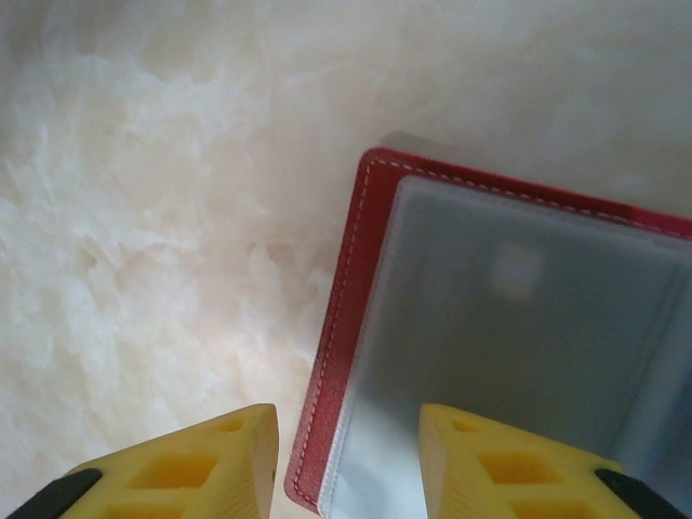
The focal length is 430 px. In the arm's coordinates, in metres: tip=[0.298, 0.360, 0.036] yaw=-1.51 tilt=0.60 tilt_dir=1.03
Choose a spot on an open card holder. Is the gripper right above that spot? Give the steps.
Open card holder: pixel (508, 324)
Spot straight below the gripper: (376, 399)
Offset right in the picture ≈ 0.030 m
Offset up in the picture ≈ 0.023 m
Picture right, in the arm's axes = (cos(yaw), sin(yaw)) = (cos(-1.51), sin(-1.51)) = (0.061, -0.998)
Picture up, in the arm's axes = (-sin(yaw), cos(yaw)) = (0.998, 0.061)
Move = offset right × picture right + offset up × picture up = 0.030 × (0.061, -0.998) + 0.023 × (0.998, 0.061) = (0.025, -0.029) m
New position = tip + move = (0.298, 0.360) + (0.025, -0.029) = (0.323, 0.331) m
Length of the move = √(0.025² + (-0.029)²) = 0.038 m
Lined up (within 0.02 m)? 0.038 ≥ 0.02, so no
